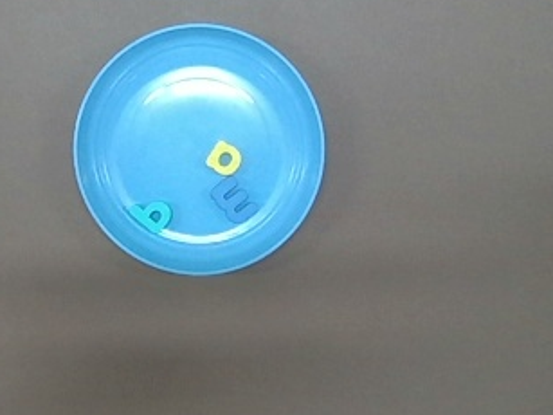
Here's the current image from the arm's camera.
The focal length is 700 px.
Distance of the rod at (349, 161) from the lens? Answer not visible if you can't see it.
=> not visible
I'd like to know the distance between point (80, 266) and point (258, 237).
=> It's about 151 millimetres.
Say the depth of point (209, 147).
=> I'd estimate 564 millimetres.
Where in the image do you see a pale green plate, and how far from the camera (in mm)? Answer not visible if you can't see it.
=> not visible
